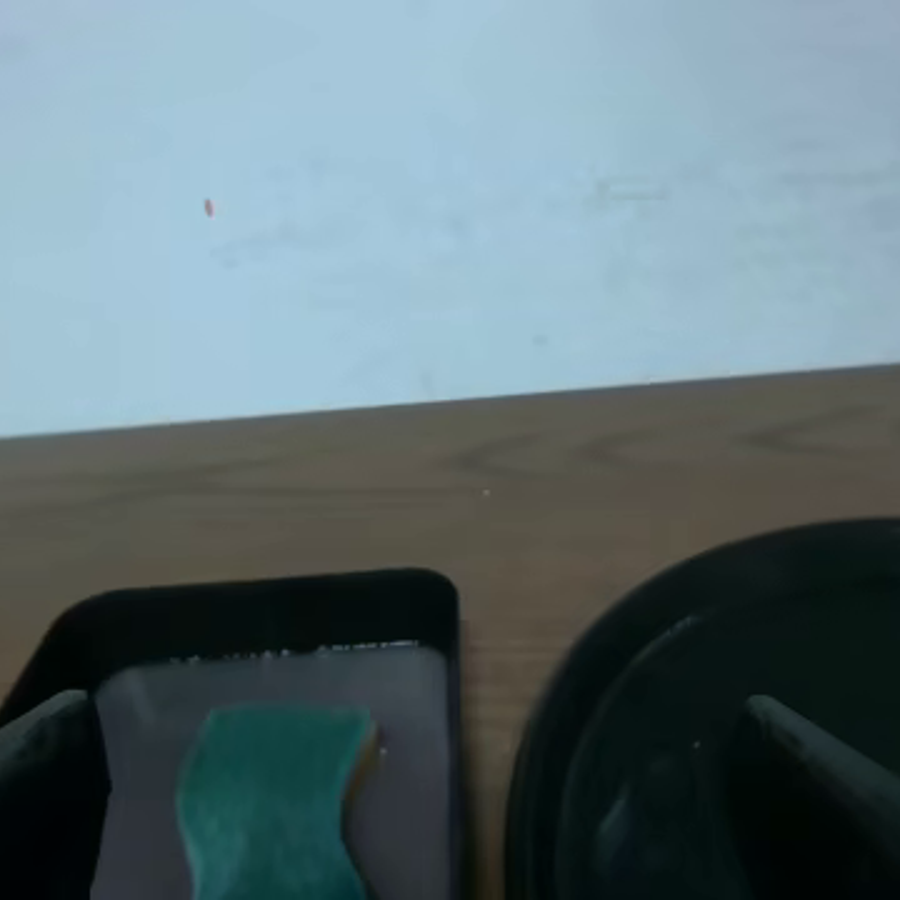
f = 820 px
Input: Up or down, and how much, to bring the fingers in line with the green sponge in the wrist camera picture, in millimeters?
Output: 164 down
